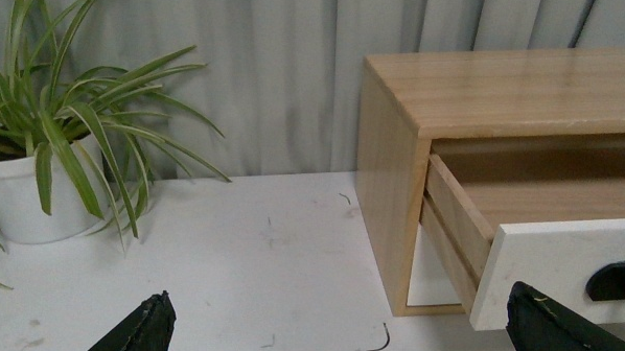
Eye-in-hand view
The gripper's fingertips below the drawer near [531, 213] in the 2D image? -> yes
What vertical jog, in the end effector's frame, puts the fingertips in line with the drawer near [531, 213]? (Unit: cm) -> down 11.8
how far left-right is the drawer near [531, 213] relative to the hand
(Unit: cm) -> right 19.7
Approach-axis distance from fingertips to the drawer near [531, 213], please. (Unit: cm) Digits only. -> 22.2
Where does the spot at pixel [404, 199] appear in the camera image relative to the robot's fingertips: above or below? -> above
